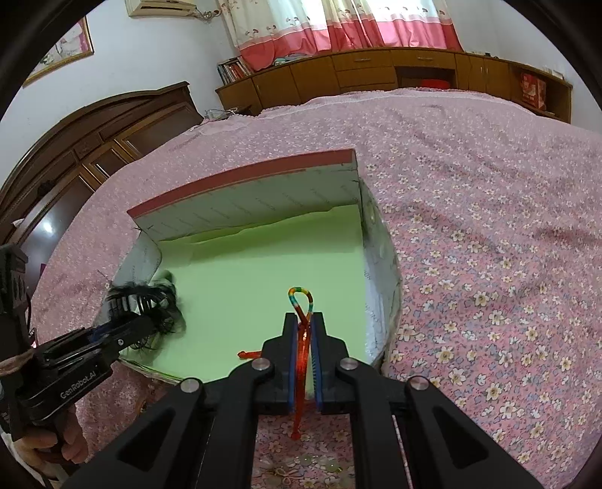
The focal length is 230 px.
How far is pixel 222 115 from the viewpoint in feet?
5.143

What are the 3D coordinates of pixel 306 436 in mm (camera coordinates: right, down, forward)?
(3, 107, 112)

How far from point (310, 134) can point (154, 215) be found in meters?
0.303

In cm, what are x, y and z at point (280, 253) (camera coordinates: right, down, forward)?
(-1.9, -0.8, 21.6)

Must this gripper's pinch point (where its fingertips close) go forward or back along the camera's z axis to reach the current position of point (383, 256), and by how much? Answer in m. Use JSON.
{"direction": "forward", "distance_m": 0.020}

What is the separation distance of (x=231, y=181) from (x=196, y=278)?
0.112 m

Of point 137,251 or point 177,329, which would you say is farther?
point 137,251

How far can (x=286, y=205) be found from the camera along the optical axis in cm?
20.7

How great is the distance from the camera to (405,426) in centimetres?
5.4

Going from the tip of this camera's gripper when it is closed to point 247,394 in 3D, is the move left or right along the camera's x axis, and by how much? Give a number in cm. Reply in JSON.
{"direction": "left", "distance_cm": 1.7}

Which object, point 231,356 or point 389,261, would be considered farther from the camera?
point 231,356

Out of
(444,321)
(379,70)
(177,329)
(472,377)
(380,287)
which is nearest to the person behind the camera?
(472,377)

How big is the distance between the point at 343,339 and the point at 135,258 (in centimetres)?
26.0

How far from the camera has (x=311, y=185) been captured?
18.6 cm

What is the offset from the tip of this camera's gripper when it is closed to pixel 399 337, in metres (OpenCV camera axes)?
(0.062, 0.012, 0.005)

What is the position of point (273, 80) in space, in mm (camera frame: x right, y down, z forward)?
(-248, -1602, 1577)

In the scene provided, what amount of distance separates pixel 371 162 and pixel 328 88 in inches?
74.16

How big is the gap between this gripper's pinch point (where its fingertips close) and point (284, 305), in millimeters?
52

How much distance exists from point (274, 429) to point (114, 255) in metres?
0.439

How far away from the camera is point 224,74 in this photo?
167.4 centimetres

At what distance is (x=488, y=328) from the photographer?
0.110 meters

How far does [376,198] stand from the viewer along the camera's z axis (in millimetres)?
233

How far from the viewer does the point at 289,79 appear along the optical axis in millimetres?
1553

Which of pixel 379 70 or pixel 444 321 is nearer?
pixel 444 321

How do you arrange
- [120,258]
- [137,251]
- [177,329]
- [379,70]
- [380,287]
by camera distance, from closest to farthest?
[380,287]
[177,329]
[137,251]
[120,258]
[379,70]

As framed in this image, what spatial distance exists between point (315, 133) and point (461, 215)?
30.8 centimetres

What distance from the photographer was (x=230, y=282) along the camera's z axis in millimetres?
212
